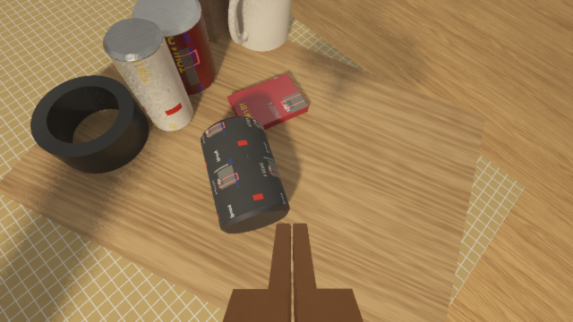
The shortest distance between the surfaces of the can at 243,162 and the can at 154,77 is 5.0 cm.
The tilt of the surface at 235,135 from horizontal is 3°.
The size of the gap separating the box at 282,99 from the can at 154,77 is 4.8 cm.
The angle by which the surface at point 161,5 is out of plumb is 90°.
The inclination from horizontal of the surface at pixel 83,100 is 90°.
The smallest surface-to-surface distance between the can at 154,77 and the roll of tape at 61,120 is 0.6 cm.
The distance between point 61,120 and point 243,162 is 23.7 cm.
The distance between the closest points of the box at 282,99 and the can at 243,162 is 0.9 cm.
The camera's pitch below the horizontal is 66°.
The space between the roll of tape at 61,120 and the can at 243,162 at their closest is 8.1 cm.
